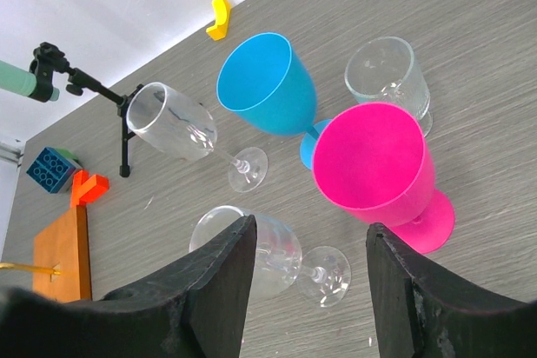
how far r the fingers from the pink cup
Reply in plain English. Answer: Roughly 18.4 cm.
